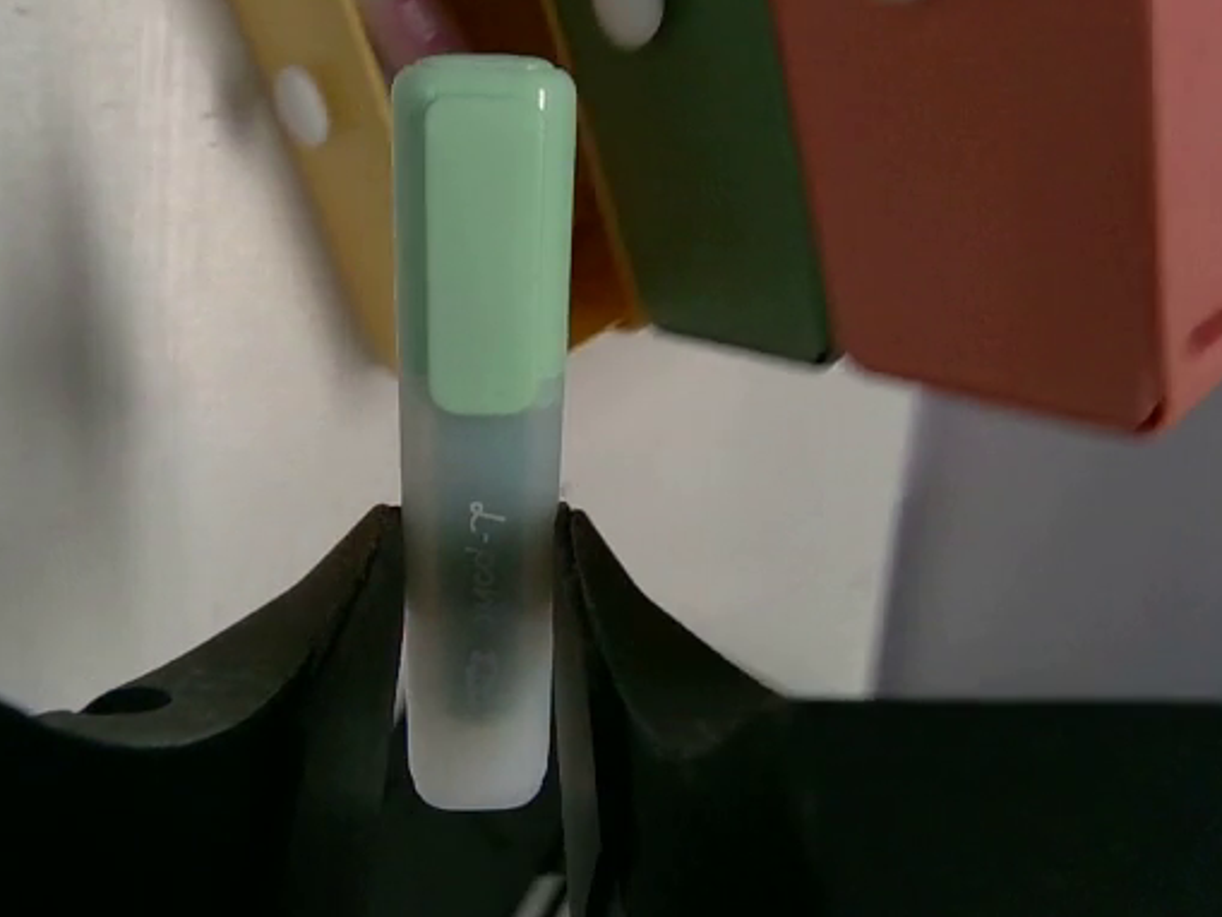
Prompt: The length of the green highlighter at (483, 123) is what? Answer in a sentence.
Response: The real-world length of the green highlighter at (483, 123) comes to approximately 108 mm.

Prompt: Give the depth of the green highlighter at (483, 123) relative to the camera. Answer in a sentence.
Response: The green highlighter at (483, 123) has a depth from the camera of 112 mm.

Prompt: Can I get the width of the green highlighter at (483, 123)? Answer in a sentence.
Response: The span of the green highlighter at (483, 123) from edge to edge is 21 mm.

